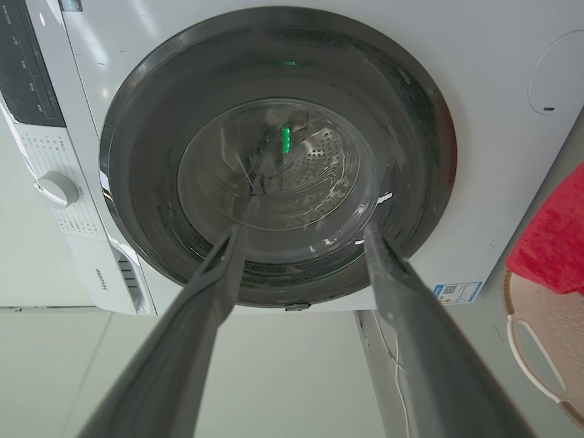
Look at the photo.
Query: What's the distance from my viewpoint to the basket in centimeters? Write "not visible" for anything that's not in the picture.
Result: 38.9 centimetres.
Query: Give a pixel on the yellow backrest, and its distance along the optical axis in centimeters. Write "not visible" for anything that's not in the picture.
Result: not visible
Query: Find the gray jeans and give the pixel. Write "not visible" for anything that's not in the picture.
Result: not visible
